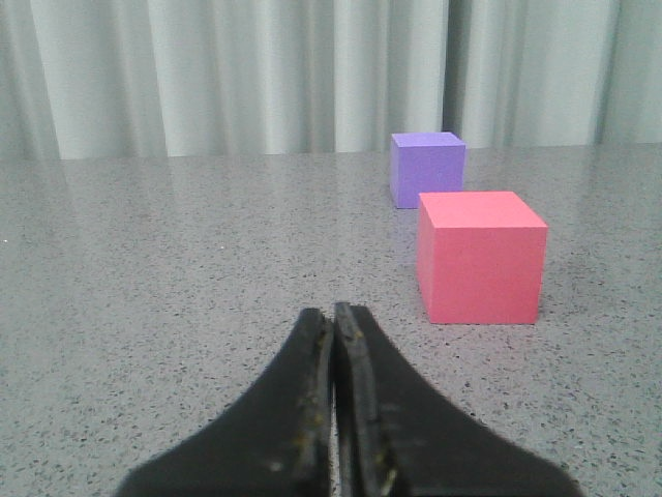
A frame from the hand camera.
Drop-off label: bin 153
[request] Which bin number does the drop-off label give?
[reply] The label gives bin 153.
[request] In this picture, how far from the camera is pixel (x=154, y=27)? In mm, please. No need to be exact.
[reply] About 638 millimeters.
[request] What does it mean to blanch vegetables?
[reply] Boil briefly, then cool in ice water
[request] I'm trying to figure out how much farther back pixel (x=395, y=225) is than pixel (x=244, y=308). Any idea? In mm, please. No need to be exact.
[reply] It's 126 millimeters deeper.
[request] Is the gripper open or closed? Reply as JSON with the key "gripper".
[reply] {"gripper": "closed"}
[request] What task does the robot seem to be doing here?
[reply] Picking up or stacking blocks
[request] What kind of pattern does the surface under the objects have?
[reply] Fine grey speckles
